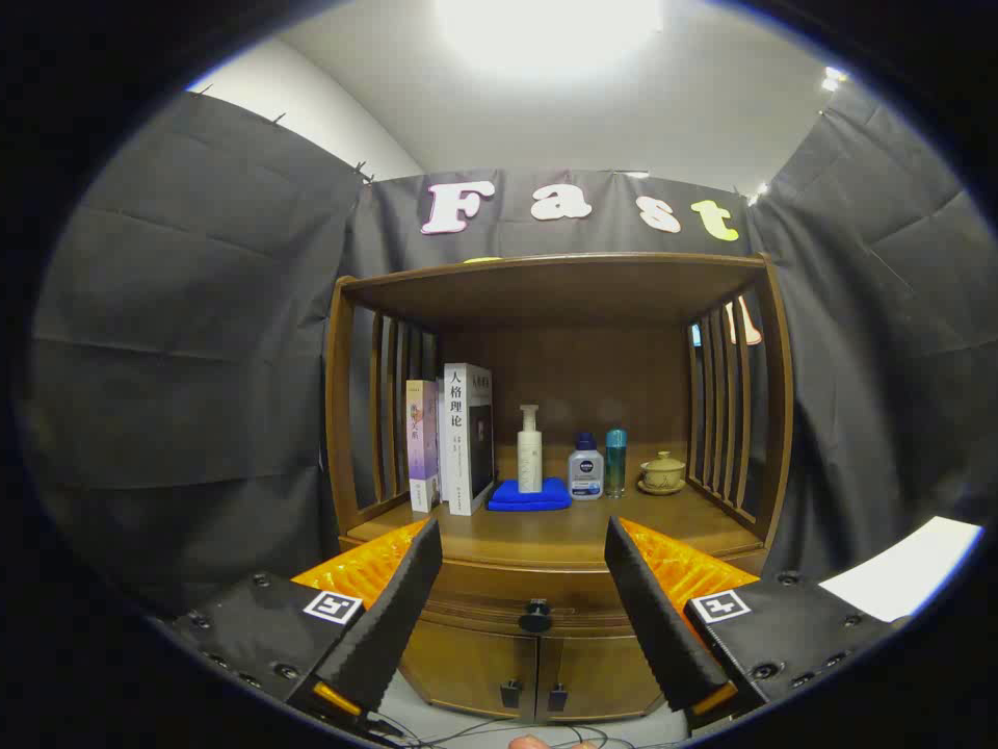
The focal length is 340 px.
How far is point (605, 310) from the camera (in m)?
0.542
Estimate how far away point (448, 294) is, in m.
0.454
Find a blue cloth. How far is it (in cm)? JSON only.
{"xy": [551, 497], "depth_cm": 52.0}
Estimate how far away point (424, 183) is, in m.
1.204
